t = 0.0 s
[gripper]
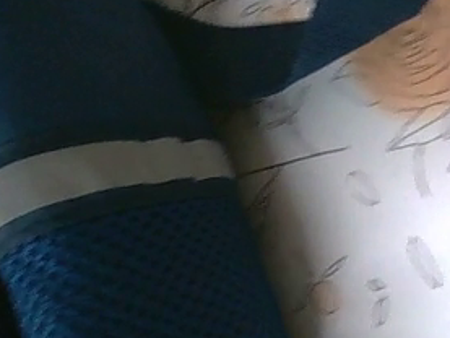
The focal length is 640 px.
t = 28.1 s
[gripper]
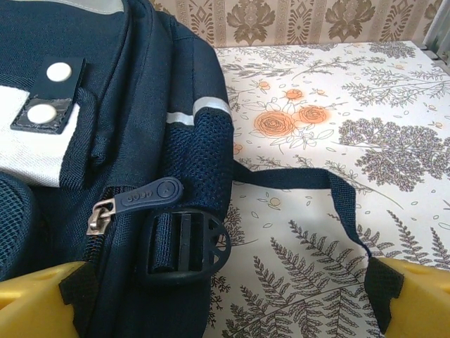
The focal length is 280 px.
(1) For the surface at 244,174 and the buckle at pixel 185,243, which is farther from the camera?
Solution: surface at 244,174
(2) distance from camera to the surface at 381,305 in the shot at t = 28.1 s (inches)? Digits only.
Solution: 3.3
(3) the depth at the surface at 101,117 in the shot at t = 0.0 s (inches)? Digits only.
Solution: 6.1
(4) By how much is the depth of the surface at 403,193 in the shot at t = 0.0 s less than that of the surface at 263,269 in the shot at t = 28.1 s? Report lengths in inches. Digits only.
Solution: 0.9
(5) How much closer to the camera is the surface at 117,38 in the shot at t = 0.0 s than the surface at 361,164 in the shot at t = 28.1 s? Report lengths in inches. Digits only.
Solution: 2.4
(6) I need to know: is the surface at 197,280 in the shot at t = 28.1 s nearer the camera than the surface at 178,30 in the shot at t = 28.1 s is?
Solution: Yes.
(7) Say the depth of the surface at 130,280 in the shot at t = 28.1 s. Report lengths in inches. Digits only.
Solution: 4.6
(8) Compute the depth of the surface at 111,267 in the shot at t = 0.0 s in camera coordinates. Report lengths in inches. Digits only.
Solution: 5.7
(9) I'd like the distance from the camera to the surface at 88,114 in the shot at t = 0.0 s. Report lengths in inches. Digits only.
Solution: 6.0
